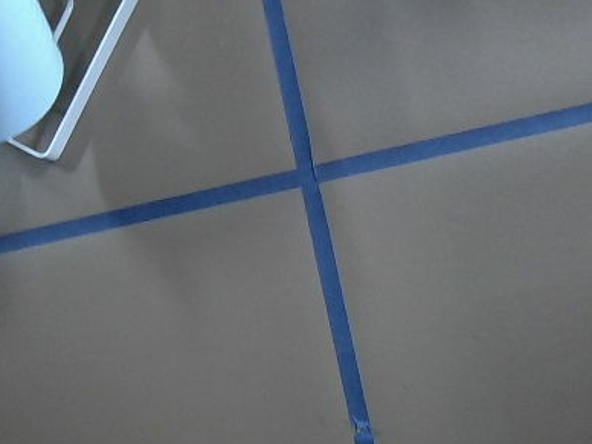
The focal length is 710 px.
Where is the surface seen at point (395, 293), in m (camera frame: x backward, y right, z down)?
(-0.364, 0.051, 0.037)

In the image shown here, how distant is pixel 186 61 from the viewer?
379mm

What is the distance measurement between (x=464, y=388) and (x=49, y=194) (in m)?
0.240

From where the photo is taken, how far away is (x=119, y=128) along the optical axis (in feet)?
1.242

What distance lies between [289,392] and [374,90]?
162 mm

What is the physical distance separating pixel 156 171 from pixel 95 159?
3.4 centimetres

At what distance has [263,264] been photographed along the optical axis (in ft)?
1.212

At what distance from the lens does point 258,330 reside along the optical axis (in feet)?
1.204

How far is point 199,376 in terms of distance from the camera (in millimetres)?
367

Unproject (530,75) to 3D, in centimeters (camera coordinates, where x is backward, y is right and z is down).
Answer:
(-36.8, 11.8, -7.4)

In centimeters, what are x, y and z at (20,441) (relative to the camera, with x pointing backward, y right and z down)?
(-37.0, -14.7, 11.8)

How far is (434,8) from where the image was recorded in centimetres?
37.3

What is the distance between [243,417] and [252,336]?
42 mm

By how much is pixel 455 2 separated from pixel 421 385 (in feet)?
0.645

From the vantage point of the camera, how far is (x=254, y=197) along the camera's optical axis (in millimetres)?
372

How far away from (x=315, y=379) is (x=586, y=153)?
178 millimetres

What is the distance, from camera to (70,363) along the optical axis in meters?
0.372

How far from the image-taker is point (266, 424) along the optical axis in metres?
0.364
